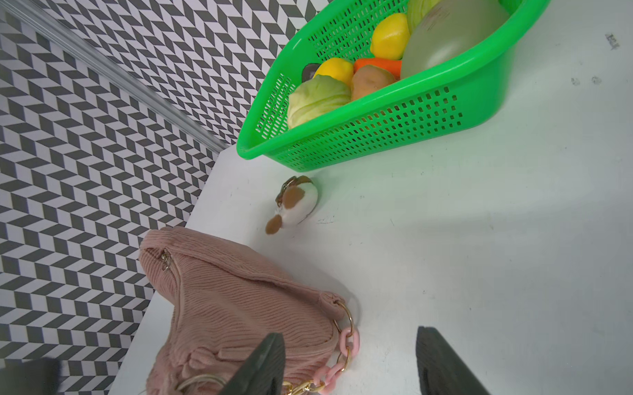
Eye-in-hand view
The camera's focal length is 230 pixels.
Say which is more distant from the camera: pixel (429, 316) or pixel (404, 253).

pixel (404, 253)

Say which is more distant from the camera: pixel (396, 181) or pixel (497, 325).

pixel (396, 181)

Say which is more distant from the camera: pixel (496, 44) or pixel (119, 325).

pixel (119, 325)

Distance of pixel (330, 42) from the lens?

385 millimetres

